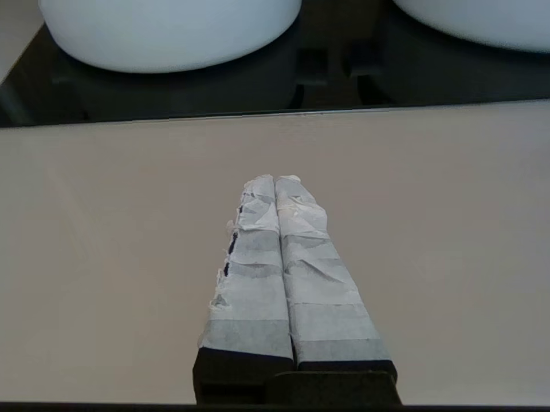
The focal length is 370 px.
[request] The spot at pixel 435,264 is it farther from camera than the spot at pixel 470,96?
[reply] Nope
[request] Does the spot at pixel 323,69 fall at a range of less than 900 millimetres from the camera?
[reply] Yep
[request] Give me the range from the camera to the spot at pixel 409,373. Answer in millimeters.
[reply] That's 217 millimetres.
